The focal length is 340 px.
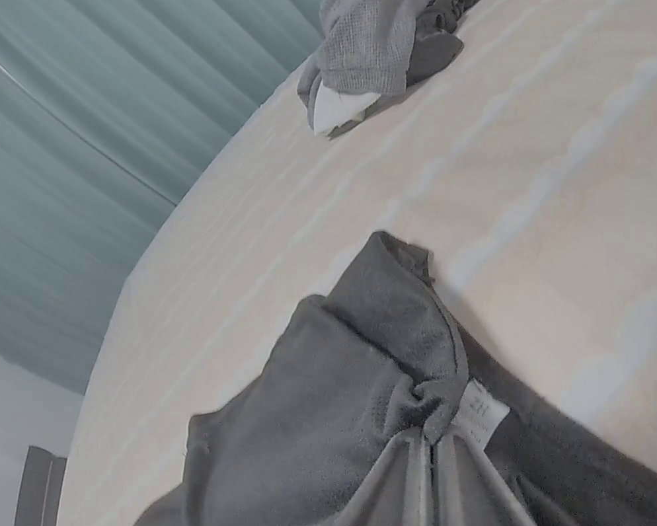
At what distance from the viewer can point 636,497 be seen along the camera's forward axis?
52mm

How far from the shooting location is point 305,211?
31.1cm

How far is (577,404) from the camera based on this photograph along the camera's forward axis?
0.274 ft

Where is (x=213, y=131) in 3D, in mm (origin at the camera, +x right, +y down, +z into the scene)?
(-528, -568, 1489)

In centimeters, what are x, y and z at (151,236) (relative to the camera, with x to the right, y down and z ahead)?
(-89.0, -12.3, 169.3)

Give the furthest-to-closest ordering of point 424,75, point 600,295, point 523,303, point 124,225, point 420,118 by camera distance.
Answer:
point 124,225
point 424,75
point 420,118
point 523,303
point 600,295

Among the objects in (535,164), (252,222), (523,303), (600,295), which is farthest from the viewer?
(252,222)

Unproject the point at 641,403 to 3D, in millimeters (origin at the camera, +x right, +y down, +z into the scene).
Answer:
(87, 43, 68)

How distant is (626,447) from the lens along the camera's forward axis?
66 mm

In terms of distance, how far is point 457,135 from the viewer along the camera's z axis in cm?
20.2

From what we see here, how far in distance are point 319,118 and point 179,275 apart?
37.1 centimetres

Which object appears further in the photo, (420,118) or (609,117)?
(420,118)

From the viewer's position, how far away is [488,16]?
27.4cm

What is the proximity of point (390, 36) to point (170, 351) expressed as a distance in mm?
418

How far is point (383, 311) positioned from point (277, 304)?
132 mm

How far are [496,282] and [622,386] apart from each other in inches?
2.57

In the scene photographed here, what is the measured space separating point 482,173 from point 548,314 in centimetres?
9.2

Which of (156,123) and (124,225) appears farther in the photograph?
(124,225)

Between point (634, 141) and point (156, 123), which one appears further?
point (156, 123)

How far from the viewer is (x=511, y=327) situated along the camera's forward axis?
11.5cm

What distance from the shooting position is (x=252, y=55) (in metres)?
1.340

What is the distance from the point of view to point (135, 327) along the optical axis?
0.688 m

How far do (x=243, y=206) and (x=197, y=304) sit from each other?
149mm
